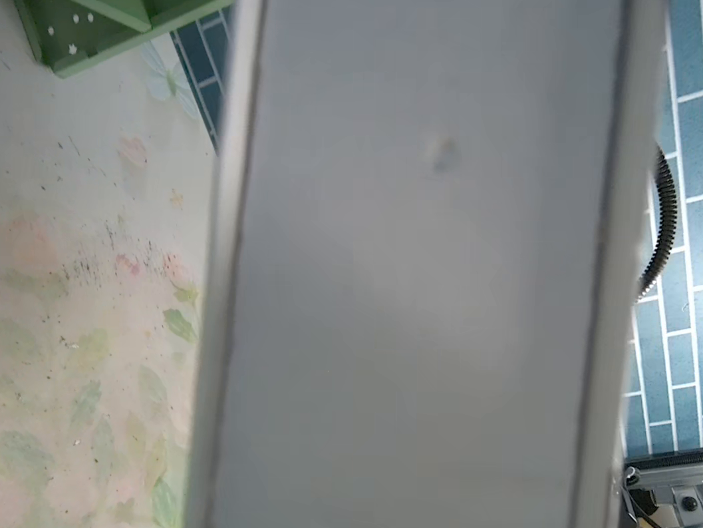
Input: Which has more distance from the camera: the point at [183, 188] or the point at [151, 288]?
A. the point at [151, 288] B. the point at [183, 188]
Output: B
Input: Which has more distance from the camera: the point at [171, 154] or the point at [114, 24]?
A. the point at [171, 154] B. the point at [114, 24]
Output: A
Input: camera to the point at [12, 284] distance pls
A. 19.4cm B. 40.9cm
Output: B
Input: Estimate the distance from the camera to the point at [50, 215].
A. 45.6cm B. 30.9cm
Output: A
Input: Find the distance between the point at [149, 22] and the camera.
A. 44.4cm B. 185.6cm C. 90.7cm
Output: A
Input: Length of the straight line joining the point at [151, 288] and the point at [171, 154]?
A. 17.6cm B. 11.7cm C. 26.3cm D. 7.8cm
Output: A
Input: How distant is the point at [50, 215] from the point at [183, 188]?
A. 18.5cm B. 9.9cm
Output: A
